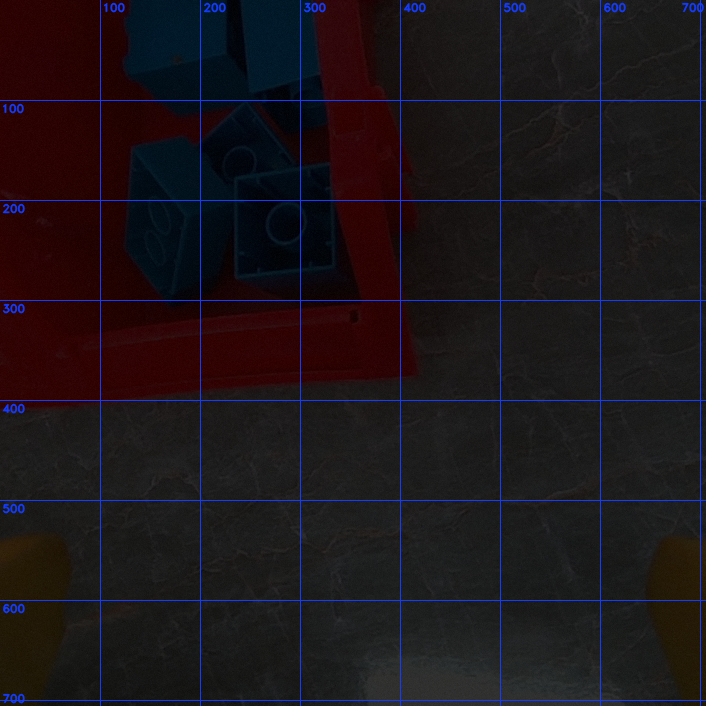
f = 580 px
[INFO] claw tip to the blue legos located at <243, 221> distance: 11.3 centimetres
